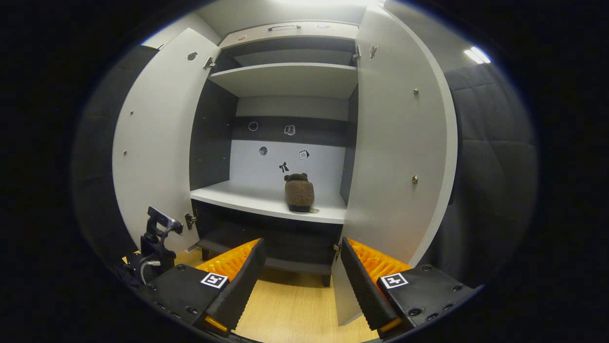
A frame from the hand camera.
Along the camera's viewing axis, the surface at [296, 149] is 61.3cm out.
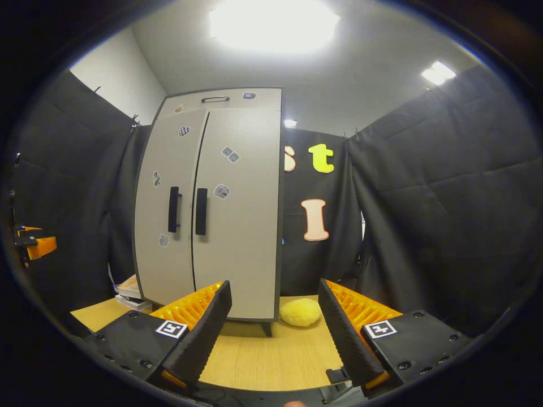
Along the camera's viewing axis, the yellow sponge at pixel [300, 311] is 56.4cm out.
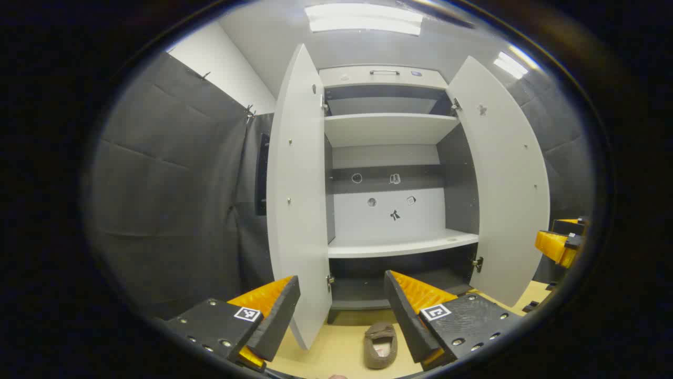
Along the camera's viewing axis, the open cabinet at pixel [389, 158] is 70.0cm out.
